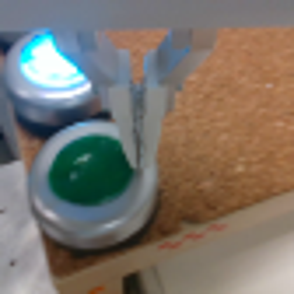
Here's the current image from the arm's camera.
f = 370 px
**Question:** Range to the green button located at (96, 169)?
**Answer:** 17.7 centimeters

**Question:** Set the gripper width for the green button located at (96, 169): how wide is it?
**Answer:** 3.9 centimeters

